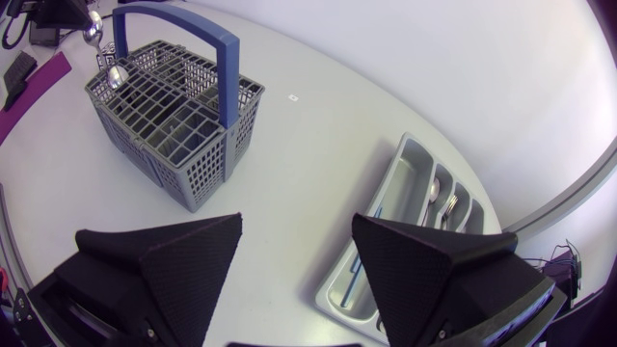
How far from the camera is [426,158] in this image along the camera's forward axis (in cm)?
39.5

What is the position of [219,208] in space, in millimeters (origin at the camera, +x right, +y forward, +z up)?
(-107, 276, -62)

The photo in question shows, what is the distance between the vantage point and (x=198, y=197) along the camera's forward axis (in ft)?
0.78

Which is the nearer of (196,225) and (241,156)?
(196,225)

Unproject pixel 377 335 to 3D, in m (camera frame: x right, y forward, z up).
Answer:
(0.099, 0.201, -0.221)

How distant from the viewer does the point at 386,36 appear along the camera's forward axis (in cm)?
49.7

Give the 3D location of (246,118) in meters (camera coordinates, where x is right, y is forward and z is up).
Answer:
(-0.061, 0.245, 0.051)

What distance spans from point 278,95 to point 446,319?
441 mm

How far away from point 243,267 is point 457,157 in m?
0.64

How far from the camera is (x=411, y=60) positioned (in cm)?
50.9

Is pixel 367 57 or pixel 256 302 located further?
pixel 367 57

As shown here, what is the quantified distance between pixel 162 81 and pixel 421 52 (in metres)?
0.60

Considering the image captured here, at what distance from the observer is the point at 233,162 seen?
28.6cm

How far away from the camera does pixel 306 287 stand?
0.25 metres

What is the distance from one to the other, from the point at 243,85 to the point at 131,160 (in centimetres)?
20.1

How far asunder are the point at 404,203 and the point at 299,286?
24.4 centimetres

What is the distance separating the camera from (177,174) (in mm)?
171

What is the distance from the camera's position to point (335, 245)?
0.29 meters

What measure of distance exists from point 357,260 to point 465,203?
29.5 centimetres

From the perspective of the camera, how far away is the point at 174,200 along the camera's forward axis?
25.9 centimetres

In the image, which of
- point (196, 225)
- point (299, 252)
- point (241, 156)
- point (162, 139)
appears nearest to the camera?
point (196, 225)

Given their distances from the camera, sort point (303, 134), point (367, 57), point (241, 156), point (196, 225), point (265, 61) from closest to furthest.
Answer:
point (196, 225) < point (241, 156) < point (303, 134) < point (265, 61) < point (367, 57)

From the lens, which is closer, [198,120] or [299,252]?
[198,120]
